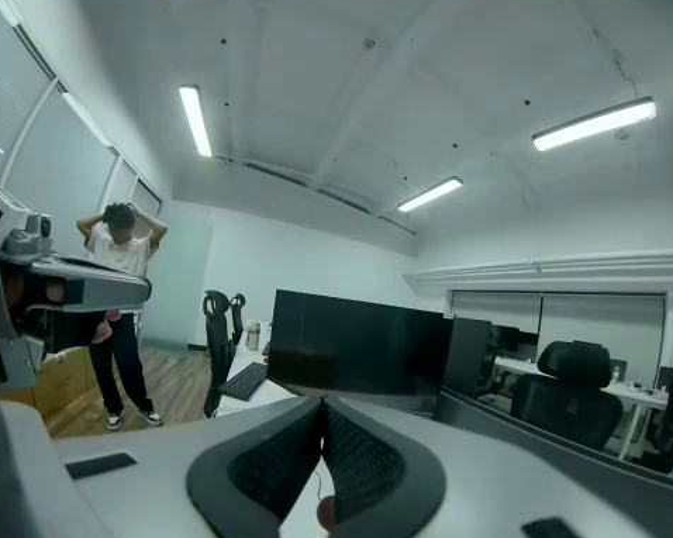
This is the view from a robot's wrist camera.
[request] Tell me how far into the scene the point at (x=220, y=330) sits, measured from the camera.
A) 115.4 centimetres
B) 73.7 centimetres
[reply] A
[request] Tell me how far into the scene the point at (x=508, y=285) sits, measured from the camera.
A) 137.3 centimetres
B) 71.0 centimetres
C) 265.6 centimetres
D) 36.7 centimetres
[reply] C
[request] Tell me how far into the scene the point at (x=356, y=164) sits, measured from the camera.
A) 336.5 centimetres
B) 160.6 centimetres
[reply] A
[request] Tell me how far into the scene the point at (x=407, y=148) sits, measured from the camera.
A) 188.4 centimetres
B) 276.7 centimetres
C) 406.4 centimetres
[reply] B
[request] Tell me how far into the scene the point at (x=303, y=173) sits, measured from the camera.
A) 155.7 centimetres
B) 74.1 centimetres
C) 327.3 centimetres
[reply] C
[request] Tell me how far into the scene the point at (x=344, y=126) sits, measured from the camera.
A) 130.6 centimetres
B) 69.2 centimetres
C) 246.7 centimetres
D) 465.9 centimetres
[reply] C
